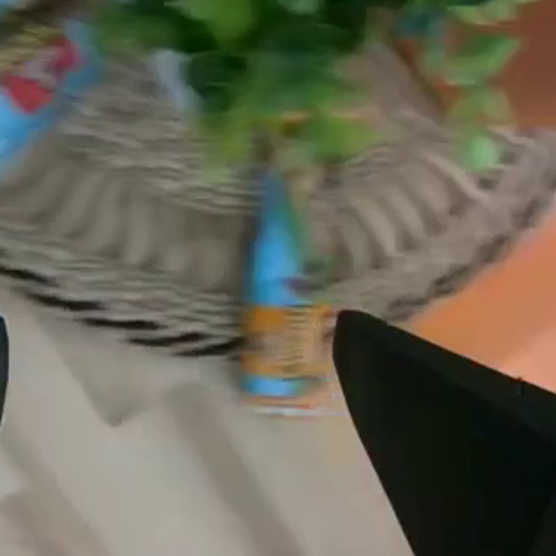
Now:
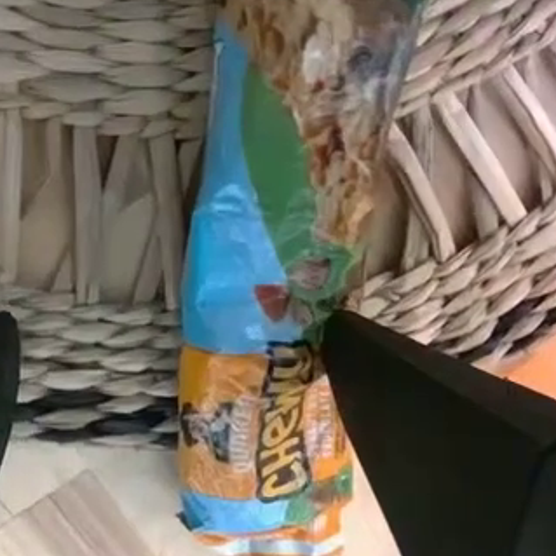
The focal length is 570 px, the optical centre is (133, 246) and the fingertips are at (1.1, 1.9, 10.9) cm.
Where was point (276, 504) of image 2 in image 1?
[286, 383]
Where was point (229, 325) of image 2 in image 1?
[271, 296]
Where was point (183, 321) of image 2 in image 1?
[249, 296]
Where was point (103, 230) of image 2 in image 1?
[209, 254]
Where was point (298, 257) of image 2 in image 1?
[303, 265]
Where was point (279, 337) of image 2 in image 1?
[292, 302]
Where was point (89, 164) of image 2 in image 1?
[202, 225]
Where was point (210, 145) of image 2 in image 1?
[263, 219]
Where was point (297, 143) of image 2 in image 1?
[300, 220]
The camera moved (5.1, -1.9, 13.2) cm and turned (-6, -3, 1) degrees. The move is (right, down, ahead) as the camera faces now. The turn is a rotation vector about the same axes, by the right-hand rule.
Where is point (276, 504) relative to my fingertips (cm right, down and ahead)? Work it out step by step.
Match in image 1: (286, 383)
Lens distortion: small
With the camera's turn undone = (286, 383) rotated by (6, 3, -1) degrees = (317, 320)
Disparity in y = 320 − 504 = -184 px
Pixels from centre = 320 − 246 = 74 px
Depth = (focal length × move down − pixels from centre × move ahead) ÷ disparity = (570 × (-1.9) − 74 × 13.2) ÷ (-184) = (-1083 − 976.8) ÷ (-184) = -2059.8 ÷ (-184) = 11.2 cm
Right of the camera = (x − centre x) × depth ÷ focal length = (276 − 133) × 11.2 ÷ 570 = 2.8 cm
Down from the camera = (y − centre y) × depth ÷ focal length = (504 − 246) × 11.2 ÷ 570 = 5.1 cm
Offset = (right, down, depth) − fingertips = (2.8, 5.1, 11.2) − (1.1, 1.9, 10.9) = (1.7, 3.2, 0.3) cm
Would closing now pinch that exact spot? no
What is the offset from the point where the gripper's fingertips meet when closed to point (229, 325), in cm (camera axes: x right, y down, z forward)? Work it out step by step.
Match in image 1: (271, 296)
Lens distortion: small
With the camera's turn undone = (271, 296) rotated by (6, 3, -1) degrees = (303, 234)
Disparity in y = 234 − 325 = -91 px
Pixels from centre = 234 − 246 = -12 px
Depth = (focal length × move down − pixels from centre × move ahead) ÷ disparity = (570 × (-1.9) − (-12) × 13.2) ÷ (-91) = (-1083 − (-158.4)) ÷ (-91) = -924.6 ÷ (-91) = 10.2 cm
Right of the camera = (x − centre x) × depth ÷ focal length = (229 − 133) × 10.2 ÷ 570 = 1.7 cm
Down from the camera = (y − centre y) × depth ÷ focal length = (325 − 246) × 10.2 ÷ 570 = 1.4 cm
Offset = (right, down, depth) − fingertips = (1.7, 1.4, 10.2) − (1.1, 1.9, 10.9) = (0.6, -0.5, -0.7) cm
Would closing now pinch that exact spot? yes
